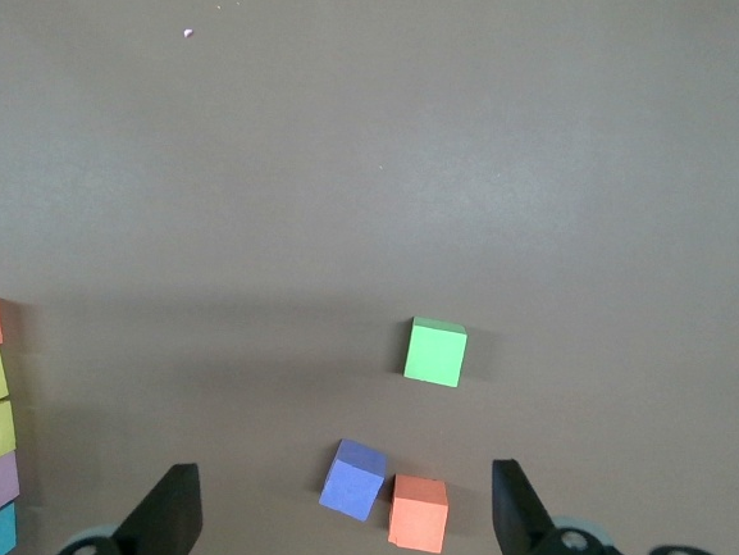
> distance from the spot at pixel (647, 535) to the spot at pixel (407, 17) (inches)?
27.2
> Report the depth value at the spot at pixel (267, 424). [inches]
24.2
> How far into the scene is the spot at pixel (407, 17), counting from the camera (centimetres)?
56.3
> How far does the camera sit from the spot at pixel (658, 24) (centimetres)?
54.9
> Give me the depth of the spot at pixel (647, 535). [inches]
23.8
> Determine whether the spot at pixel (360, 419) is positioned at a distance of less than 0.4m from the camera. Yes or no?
No.
